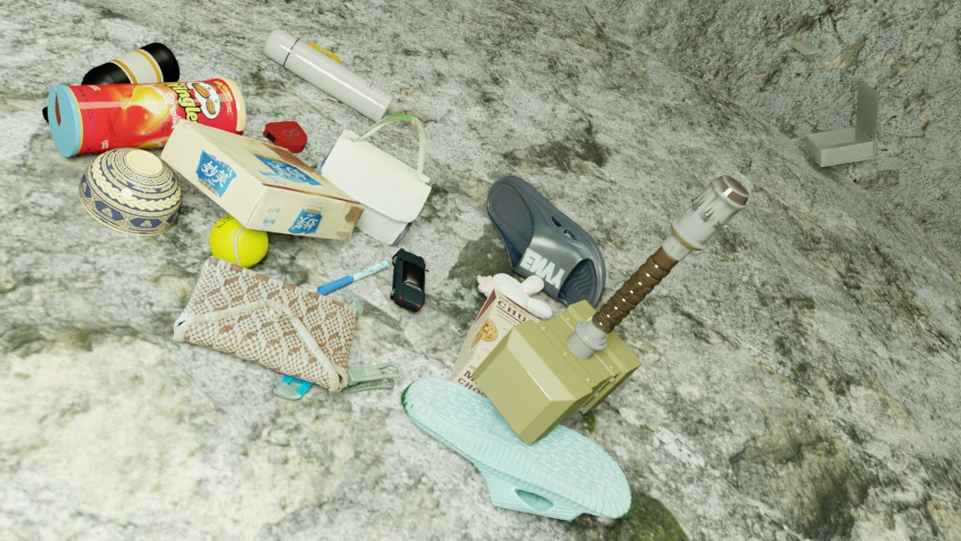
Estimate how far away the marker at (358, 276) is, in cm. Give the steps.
Opposite edges: (317, 293), (391, 263)
Actual size across the view ≈ 10.2 cm
Size in pixels = √((391 - 317)² + (293 - 263)²) = 80 px
Focal length ≈ 810 px
Depth = focal length × actual size / size in pixels = 810 × 10.2 / 80 = 103.3 cm
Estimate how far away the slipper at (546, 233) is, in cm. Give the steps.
Opposite edges: (487, 198), (602, 294)
Actual size across the view ≈ 22.9 cm
Size in pixels = √((602 - 487)² + (294 - 198)²) = 150 px
Depth = focal length × actual size / size in pixels = 810 × 22.9 / 150 = 123.7 cm
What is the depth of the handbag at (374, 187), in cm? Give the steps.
Opposite edges: (388, 115), (388, 244)
Actual size across the view ≈ 17.2 cm
Size in pixels = 244 - 115 = 129 px
Depth = focal length × actual size / size in pixels = 810 × 17.2 / 129 = 108.0 cm
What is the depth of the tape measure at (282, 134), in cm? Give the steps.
Opposite edges: (265, 125), (306, 143)
Actual size across the view ≈ 6.5 cm
Size in pixels = √((306 - 265)² + (143 - 125)²) = 45 px
Depth = focal length × actual size / size in pixels = 810 × 6.5 / 45 = 117.0 cm
